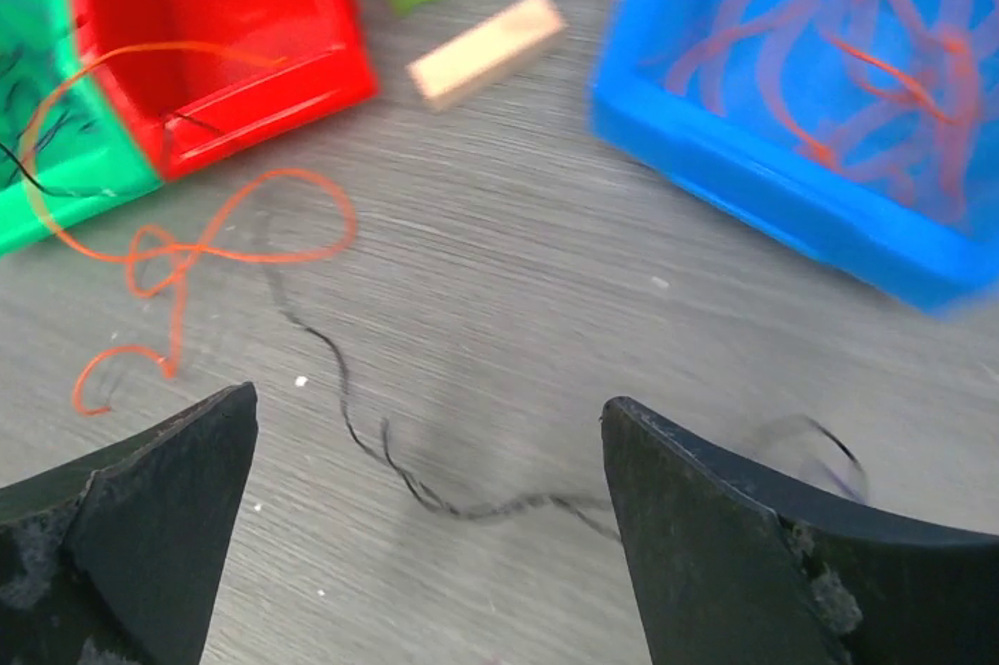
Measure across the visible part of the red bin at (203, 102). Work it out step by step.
Real span ≈ 12.8 cm
Opposite edges: (101, 87), (377, 87)
Apparent span = 377 − 101 = 276 px
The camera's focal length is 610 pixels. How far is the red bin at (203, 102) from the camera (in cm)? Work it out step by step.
Depth = focal length × real span / apparent span = 610 × 12.8 / 276 = 28.3 cm
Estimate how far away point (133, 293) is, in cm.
33.3
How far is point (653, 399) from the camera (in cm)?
26.1
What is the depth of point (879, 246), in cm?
20.8
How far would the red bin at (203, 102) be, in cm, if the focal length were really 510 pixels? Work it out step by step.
Depth = focal length × real span / apparent span = 510 × 12.8 / 276 = 23.7 cm
